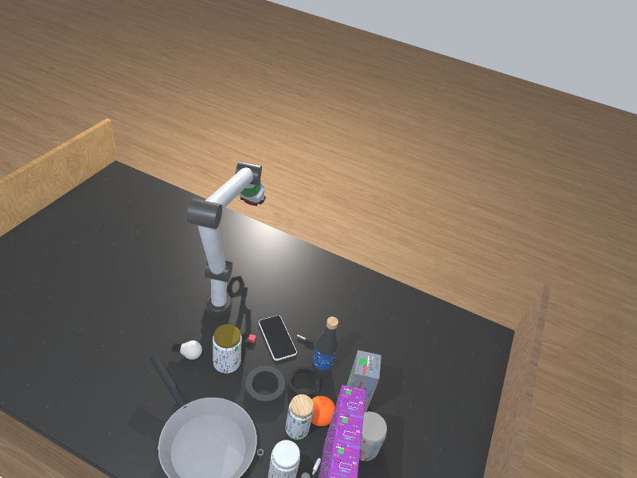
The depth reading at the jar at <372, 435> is 1.24 m.
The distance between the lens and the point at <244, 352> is 1.50 m.
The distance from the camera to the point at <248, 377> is 1.42 m.
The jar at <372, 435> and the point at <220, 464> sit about 0.39 m from each other.
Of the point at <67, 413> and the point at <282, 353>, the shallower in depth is the point at <67, 413>.
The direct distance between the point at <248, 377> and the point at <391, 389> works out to 0.42 m.
